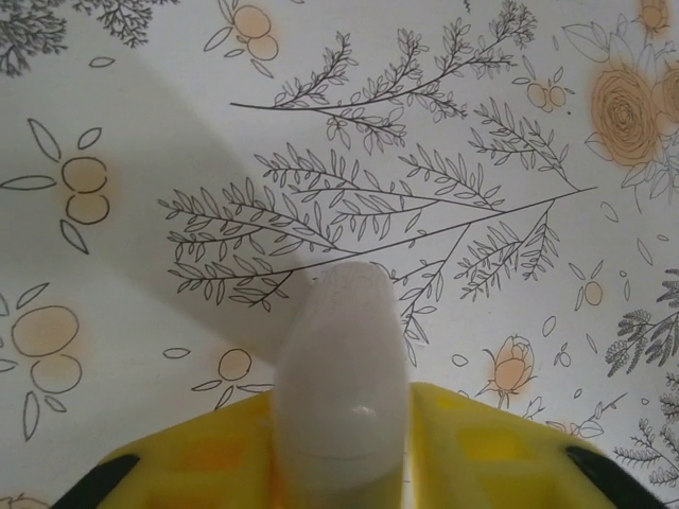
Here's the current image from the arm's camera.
The estimated depth of the surface at (139, 423) from the camera is 9.8 centimeters.
Between the surface at (646, 381) and the surface at (191, 365), the one that comes first in depth is the surface at (191, 365).
The picture puts the surface at (575, 176) at a depth of 15.7 centimeters.
Of the surface at (128, 209) and the surface at (598, 375), the one sitting further away is the surface at (598, 375).
